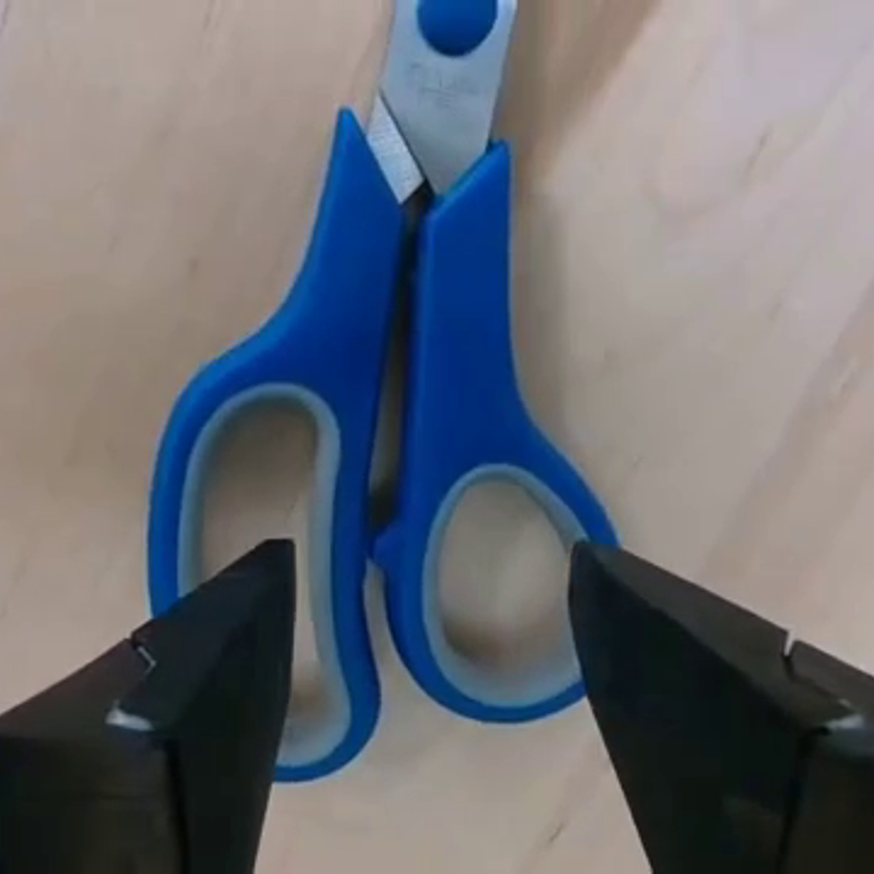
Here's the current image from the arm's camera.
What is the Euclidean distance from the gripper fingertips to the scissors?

around 1.4 in

